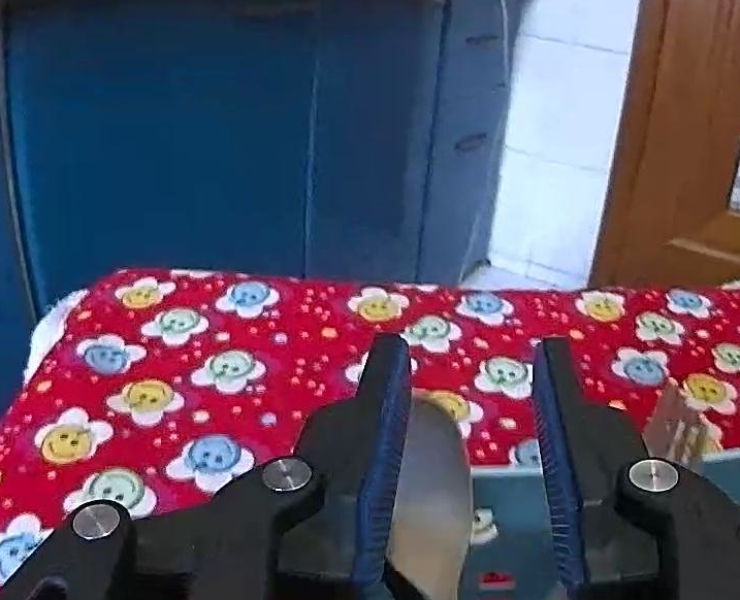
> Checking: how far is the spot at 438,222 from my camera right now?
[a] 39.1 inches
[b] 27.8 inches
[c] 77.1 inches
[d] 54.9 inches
[d] 54.9 inches
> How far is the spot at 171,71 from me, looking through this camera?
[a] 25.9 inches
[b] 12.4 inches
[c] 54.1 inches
[a] 25.9 inches
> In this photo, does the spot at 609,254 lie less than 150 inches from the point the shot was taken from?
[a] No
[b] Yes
[b] Yes
